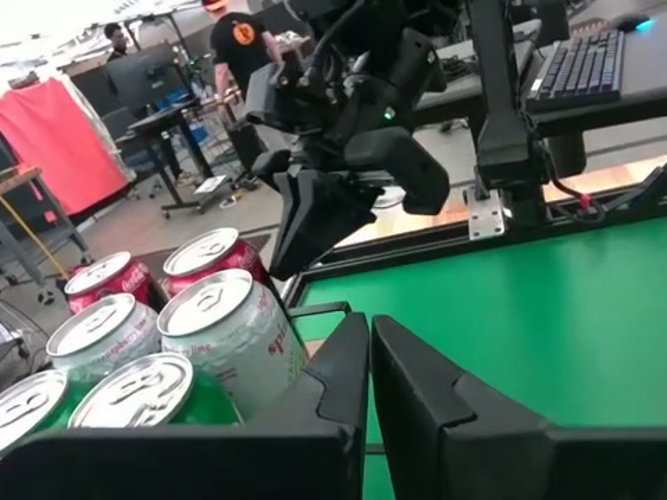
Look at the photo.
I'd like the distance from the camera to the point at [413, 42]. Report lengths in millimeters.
320 mm

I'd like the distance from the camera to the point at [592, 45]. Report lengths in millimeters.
1047 mm

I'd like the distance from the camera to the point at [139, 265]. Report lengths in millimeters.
343 mm

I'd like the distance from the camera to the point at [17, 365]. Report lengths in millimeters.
2836 mm

